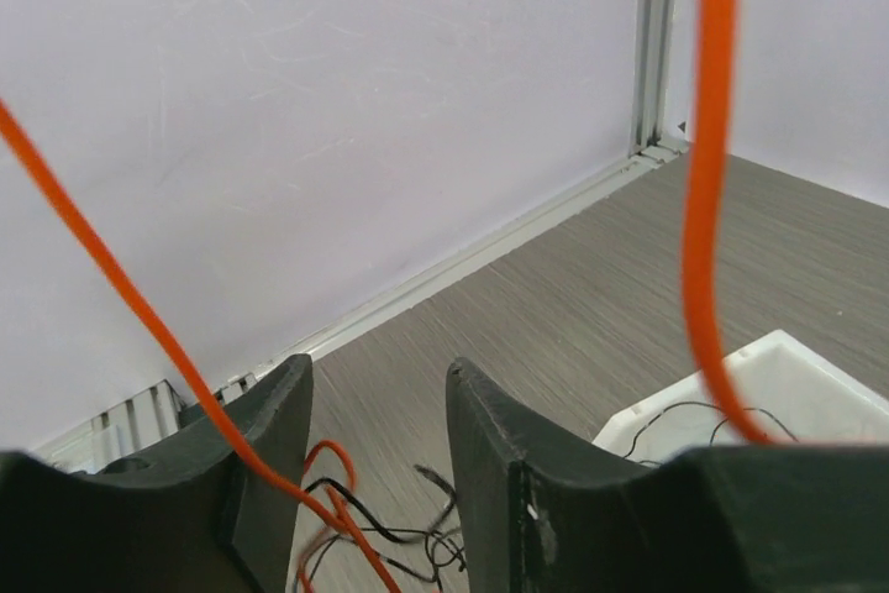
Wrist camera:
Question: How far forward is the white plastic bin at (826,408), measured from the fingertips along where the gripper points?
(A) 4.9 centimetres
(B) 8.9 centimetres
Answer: B

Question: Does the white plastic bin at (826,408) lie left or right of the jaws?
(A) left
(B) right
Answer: B

